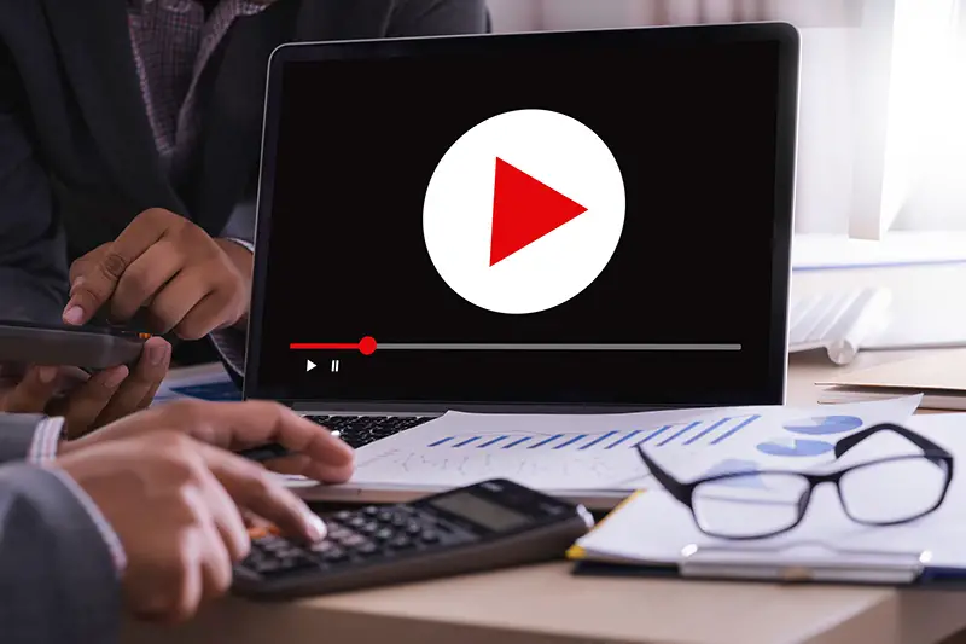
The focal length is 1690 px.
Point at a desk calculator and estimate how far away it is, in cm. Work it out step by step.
Position in the image: (417, 543)
Endpoints: (236, 574), (586, 511)
Span in the image = √((586 - 236)² + (574 - 511)²) = 356 px
True span ≈ 15.7 cm
Depth = focal length · true span / span in the image = 1690 · 15.7 / 356 = 74.5 cm
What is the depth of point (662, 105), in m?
1.073
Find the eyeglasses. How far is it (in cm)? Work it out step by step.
Position in the image: (797, 488)
Endpoints: (671, 495), (952, 474)
Span in the image = √((952 - 671)² + (495 - 474)²) = 282 px
True span ≈ 12.9 cm
Depth = focal length · true span / span in the image = 1690 · 12.9 / 282 = 77.3 cm
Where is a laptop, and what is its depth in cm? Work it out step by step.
Position in the image: (524, 222)
Endpoints: (259, 261), (790, 189)
Span in the image = √((790 - 259)² + (261 - 189)²) = 536 px
True span ≈ 34.4 cm
Depth = focal length · true span / span in the image = 1690 · 34.4 / 536 = 108.5 cm
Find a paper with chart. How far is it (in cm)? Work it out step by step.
Position in the image: (609, 445)
Endpoints: (358, 464), (913, 411)
Span in the image = √((913 - 358)² + (464 - 411)²) = 558 px
True span ≈ 30.2 cm
Depth = focal length · true span / span in the image = 1690 · 30.2 / 558 = 91.5 cm
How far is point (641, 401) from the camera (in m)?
1.046
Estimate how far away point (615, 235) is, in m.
1.063
